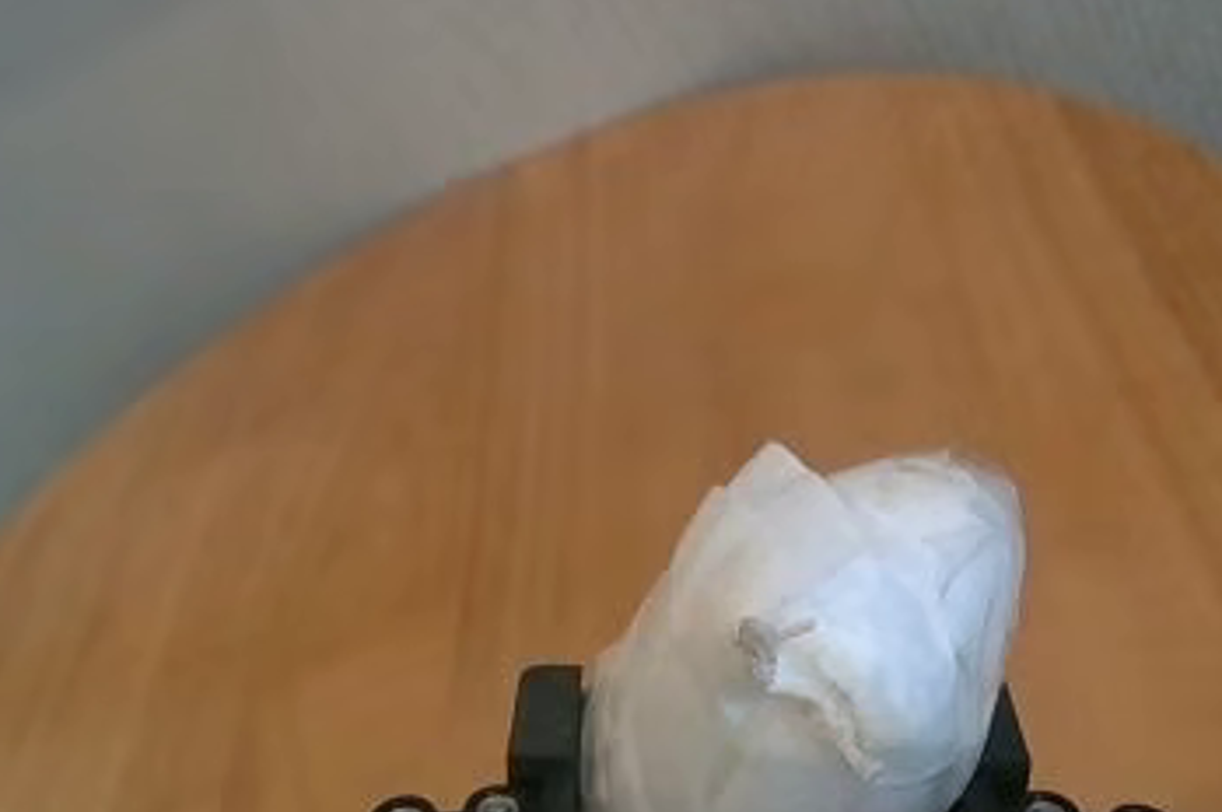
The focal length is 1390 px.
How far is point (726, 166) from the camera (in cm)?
46.8
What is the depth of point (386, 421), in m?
0.470
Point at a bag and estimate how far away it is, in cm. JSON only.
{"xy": [828, 628], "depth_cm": 12.7}
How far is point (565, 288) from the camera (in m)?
0.469
